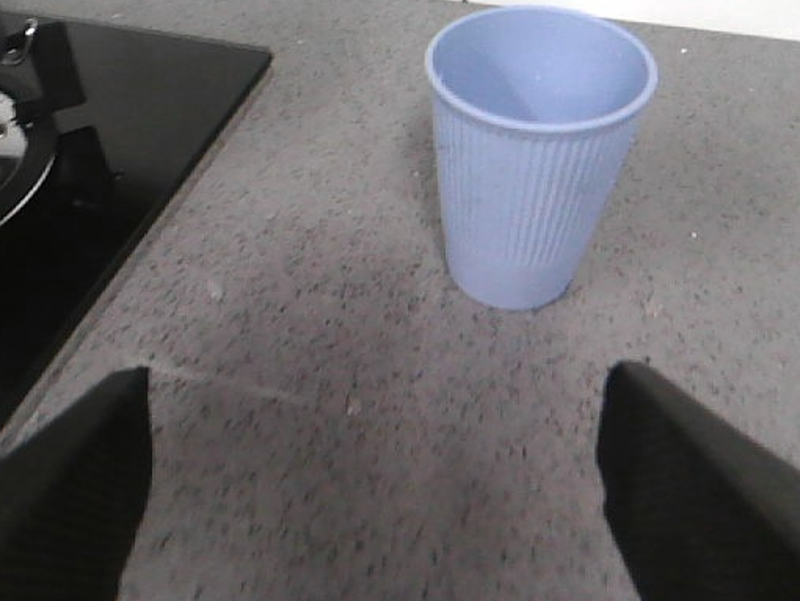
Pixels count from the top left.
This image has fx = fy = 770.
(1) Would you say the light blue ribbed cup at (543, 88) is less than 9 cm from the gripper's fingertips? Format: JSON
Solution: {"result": false}
